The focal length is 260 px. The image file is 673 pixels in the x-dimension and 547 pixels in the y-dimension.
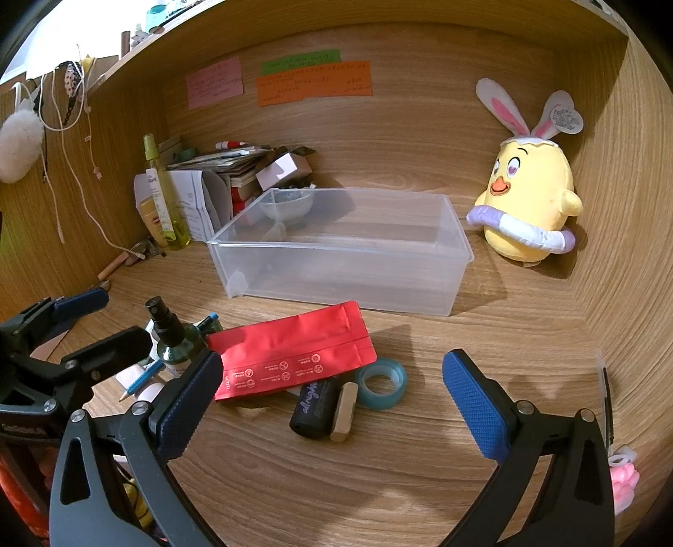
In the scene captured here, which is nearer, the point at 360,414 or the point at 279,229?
the point at 360,414

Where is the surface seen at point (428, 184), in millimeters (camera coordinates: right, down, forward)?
(167, -162, 406)

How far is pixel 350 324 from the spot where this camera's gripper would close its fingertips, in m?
0.066

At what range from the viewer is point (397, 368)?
18.9cm

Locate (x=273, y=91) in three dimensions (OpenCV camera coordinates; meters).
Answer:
(-0.105, -0.339, 0.371)

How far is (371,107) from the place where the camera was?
355 millimetres

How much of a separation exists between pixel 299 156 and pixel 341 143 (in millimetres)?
76

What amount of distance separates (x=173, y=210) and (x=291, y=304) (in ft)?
0.963

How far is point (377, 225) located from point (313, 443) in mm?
296

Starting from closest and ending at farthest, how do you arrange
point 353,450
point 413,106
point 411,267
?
point 353,450 < point 411,267 < point 413,106

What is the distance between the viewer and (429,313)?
0.813 feet

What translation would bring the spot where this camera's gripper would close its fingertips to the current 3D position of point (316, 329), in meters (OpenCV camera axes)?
(-0.012, 0.001, 0.064)

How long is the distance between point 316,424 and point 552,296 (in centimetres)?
31.6

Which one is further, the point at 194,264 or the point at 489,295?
the point at 194,264

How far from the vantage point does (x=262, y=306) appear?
283 mm

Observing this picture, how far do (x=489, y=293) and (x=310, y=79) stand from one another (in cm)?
42.8

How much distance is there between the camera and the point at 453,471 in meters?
0.126

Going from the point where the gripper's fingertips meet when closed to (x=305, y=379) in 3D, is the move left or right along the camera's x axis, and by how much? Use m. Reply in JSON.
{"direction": "left", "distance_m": 0.020}

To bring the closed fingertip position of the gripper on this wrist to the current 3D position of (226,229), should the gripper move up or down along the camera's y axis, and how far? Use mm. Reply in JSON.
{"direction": "up", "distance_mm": 92}

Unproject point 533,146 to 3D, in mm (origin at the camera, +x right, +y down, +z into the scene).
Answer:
(256, -168, 223)

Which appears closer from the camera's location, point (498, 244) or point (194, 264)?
point (498, 244)

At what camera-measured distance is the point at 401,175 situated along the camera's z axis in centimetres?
41.1

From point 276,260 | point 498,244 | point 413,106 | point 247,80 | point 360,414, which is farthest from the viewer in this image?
point 247,80

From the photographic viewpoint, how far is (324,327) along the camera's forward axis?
19.4 centimetres

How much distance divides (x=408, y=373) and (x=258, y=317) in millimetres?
162

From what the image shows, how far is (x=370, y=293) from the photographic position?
0.248 meters

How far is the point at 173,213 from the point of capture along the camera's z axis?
0.386 m
